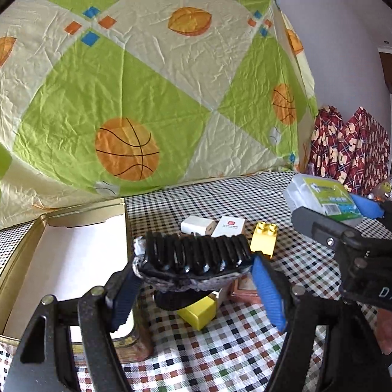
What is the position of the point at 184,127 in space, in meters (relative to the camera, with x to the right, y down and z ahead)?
(-0.028, -0.176, 0.449)

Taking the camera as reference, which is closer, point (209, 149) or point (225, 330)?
point (225, 330)

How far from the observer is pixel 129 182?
443 mm

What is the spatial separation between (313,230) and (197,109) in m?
0.432

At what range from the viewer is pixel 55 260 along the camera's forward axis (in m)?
0.220

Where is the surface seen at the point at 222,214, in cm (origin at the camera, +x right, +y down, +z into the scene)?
(5.4, 3.7, 36.7)

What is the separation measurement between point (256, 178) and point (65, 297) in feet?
1.842

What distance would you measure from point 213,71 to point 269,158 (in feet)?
1.123

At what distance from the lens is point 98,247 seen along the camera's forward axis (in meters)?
0.268

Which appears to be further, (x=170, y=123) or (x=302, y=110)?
(x=302, y=110)

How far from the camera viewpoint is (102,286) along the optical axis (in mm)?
73

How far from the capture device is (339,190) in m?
0.134

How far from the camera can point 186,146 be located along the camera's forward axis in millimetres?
468

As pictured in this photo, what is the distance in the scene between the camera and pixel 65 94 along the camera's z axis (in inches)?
11.39

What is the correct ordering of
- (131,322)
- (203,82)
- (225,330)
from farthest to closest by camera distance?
(203,82) → (225,330) → (131,322)

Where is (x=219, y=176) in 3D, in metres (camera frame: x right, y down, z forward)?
(0.070, -0.059, 0.551)

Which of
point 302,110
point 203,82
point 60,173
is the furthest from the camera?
point 302,110

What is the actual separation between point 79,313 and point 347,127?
41.84 inches

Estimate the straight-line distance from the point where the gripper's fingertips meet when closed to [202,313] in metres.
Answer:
0.063

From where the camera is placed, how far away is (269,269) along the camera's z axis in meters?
0.087

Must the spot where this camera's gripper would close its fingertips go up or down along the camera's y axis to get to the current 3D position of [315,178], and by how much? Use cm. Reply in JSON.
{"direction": "up", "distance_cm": 5.8}

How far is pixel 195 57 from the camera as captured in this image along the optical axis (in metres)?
0.392

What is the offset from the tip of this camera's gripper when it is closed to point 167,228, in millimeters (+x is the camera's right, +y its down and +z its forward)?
(-51, 17, 198)

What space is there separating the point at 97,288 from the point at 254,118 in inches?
23.19

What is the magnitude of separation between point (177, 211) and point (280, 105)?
0.517 meters

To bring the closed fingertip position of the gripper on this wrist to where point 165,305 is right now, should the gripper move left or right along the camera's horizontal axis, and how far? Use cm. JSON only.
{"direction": "left", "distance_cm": 2.0}

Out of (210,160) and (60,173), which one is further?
(210,160)
